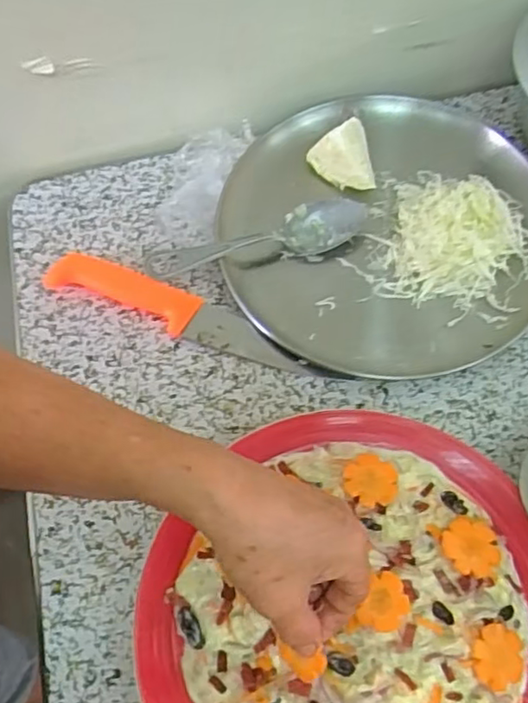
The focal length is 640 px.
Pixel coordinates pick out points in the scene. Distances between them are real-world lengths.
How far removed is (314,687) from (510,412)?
242mm

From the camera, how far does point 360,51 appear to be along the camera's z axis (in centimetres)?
59.2

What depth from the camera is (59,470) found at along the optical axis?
295mm

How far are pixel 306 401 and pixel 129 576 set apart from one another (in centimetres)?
17.7

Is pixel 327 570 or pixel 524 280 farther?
pixel 524 280

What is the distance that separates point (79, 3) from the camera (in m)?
0.452

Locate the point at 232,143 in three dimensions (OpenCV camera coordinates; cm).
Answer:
(-2.7, -18.3, 57.1)

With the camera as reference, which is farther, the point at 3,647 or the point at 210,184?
the point at 3,647

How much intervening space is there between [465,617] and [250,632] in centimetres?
13.0

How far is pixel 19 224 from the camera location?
1.866 ft

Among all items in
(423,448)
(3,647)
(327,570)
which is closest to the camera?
(327,570)

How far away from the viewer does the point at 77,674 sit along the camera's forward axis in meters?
0.402

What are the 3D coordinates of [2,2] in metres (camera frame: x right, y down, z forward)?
(-0.177, -0.235, 0.439)

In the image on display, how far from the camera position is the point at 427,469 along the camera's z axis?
43.6 centimetres

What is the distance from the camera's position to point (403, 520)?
16.29 inches

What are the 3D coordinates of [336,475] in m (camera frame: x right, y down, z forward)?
(0.048, 0.083, 0.425)

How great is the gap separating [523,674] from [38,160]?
0.555 meters

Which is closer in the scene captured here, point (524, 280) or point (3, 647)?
point (524, 280)

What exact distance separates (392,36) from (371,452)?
1.265 ft

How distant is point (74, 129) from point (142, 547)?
36.8 centimetres

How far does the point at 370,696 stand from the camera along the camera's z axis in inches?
14.23

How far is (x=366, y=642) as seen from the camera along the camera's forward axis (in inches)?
14.97

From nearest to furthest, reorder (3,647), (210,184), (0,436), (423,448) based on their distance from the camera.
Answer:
(0,436) < (423,448) < (210,184) < (3,647)
